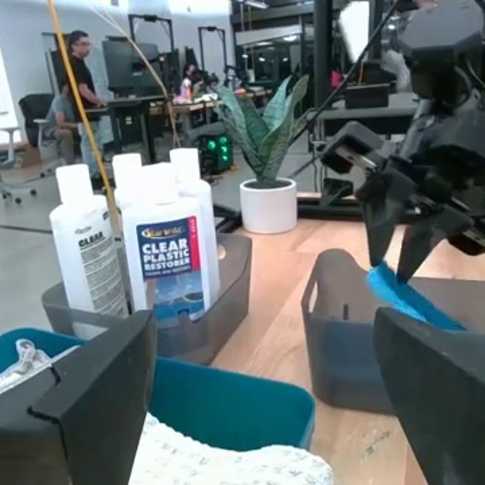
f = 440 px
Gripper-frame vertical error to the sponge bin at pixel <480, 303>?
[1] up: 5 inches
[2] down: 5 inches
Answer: [2] down: 5 inches
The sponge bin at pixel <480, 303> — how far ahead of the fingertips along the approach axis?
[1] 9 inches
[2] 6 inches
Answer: [1] 9 inches
